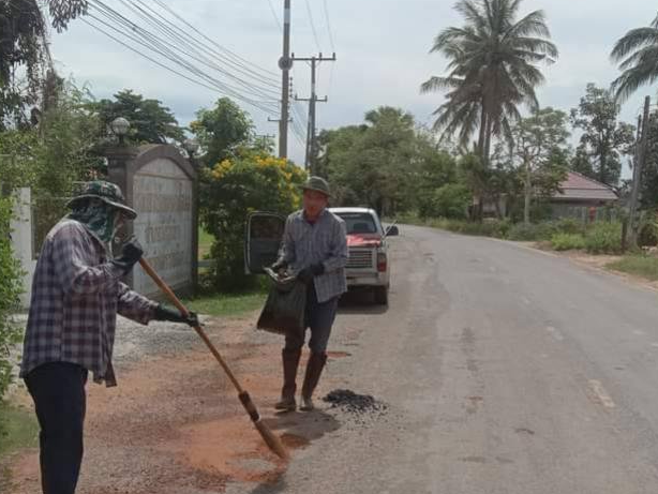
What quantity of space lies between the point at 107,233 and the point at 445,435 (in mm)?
3245

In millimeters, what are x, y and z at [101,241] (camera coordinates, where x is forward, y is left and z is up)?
(4367, 1156, 26)

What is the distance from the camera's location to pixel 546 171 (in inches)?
1956

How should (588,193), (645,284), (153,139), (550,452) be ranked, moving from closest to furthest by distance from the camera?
(550,452) → (645,284) → (153,139) → (588,193)

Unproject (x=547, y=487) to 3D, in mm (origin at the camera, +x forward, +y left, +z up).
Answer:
(5352, -1368, -1506)

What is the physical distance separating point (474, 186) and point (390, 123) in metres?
17.5

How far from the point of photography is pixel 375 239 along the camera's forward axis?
1496 cm

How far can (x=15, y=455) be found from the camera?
18.6 feet

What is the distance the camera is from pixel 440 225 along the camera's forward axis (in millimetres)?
56829

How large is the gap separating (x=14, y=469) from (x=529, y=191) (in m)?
45.3

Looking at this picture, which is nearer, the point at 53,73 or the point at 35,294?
the point at 35,294

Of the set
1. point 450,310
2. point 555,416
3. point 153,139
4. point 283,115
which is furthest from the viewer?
point 153,139

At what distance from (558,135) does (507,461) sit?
4486 cm

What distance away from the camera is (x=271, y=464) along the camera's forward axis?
5630mm

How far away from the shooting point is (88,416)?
22.2 feet

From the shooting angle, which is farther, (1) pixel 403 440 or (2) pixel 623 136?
(2) pixel 623 136

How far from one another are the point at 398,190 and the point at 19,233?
5888cm

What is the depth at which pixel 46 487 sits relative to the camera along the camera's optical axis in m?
4.15

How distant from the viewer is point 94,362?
4194mm

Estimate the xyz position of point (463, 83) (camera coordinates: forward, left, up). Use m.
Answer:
(47.09, -7.15, 8.69)

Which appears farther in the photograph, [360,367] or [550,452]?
[360,367]

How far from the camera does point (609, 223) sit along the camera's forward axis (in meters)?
36.5

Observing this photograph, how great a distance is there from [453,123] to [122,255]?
1788 inches
